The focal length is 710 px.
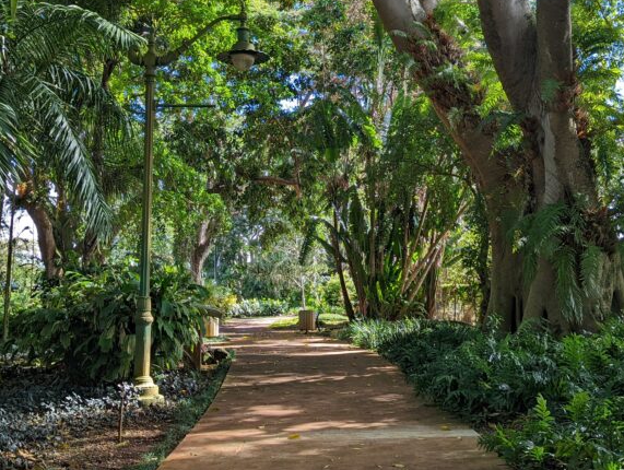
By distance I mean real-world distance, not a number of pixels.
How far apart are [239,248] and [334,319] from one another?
1485cm

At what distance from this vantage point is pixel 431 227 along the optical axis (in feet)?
54.9

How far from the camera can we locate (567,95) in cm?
836

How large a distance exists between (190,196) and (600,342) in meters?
10.2

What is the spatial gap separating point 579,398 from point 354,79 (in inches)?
508

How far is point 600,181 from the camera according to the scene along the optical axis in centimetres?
975

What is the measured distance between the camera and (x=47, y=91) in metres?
7.82

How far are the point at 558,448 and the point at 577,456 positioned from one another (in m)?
0.18

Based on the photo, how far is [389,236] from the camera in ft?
56.6

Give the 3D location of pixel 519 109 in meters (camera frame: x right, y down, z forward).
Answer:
(2.70, -1.64, 9.19)

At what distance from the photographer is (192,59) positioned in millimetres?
14641

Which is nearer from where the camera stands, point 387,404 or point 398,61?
point 387,404

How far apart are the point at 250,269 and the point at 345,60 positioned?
2999 centimetres

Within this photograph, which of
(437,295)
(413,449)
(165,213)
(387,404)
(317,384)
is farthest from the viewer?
(437,295)

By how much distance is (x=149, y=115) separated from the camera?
845 cm

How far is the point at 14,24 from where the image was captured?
26.6 feet

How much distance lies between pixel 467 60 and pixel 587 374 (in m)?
5.87

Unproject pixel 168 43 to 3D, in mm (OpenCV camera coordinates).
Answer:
(-2666, -3575, 12961)

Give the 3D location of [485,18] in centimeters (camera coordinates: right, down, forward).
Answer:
(231, -289, 932)

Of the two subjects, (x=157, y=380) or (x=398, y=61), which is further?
(x=398, y=61)

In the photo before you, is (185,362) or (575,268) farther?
(185,362)

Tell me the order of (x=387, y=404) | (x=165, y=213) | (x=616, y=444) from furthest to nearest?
(x=165, y=213)
(x=387, y=404)
(x=616, y=444)

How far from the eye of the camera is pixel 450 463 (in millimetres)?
5134
